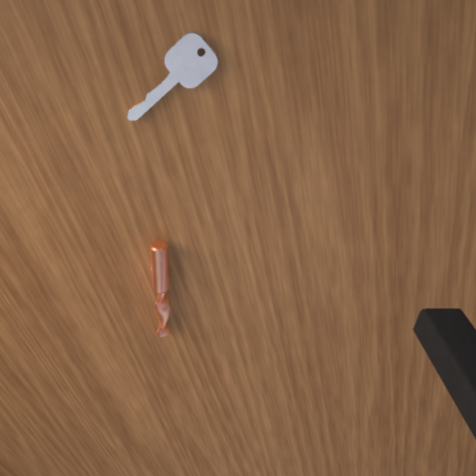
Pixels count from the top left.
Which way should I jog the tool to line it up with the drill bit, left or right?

Left.

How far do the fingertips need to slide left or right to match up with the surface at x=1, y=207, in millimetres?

Left by 114 millimeters.

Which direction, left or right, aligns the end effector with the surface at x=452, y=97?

Right.

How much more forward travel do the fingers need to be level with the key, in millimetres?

164 millimeters.

